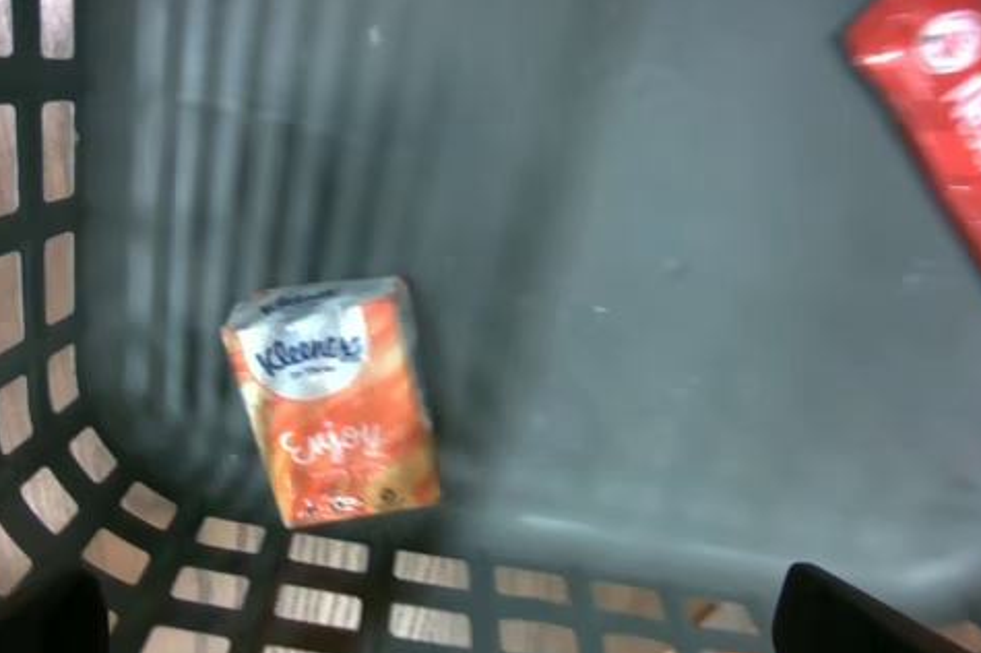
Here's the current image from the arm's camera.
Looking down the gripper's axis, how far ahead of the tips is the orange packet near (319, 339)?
Roughly 11 centimeters.

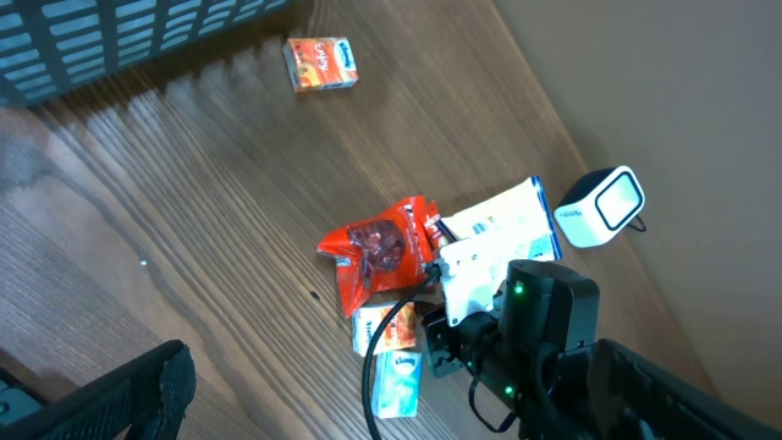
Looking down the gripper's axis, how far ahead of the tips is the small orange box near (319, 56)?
Roughly 40 centimeters.

